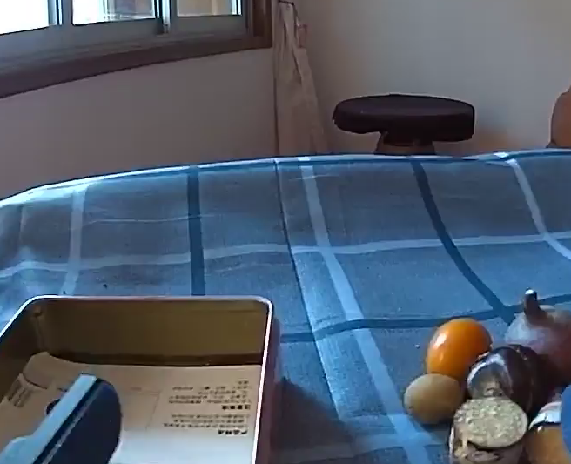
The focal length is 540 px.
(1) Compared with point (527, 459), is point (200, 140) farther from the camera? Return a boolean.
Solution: true
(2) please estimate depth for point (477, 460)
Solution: about 0.199 m
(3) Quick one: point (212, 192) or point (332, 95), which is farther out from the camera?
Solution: point (332, 95)
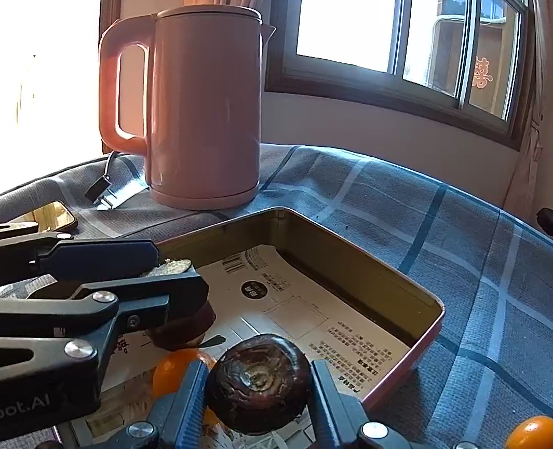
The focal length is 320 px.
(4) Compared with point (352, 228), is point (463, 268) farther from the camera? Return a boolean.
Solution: false
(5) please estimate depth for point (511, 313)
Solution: about 0.227 m
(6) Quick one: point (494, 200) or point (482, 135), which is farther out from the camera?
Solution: point (494, 200)
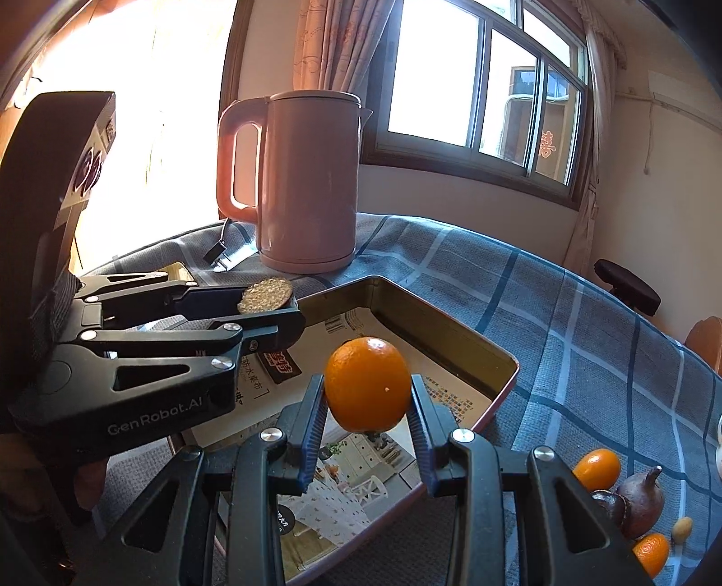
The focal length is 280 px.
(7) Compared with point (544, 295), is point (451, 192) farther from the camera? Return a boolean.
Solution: true
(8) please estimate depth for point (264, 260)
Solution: about 0.351 m
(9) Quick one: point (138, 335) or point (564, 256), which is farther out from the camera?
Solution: point (564, 256)
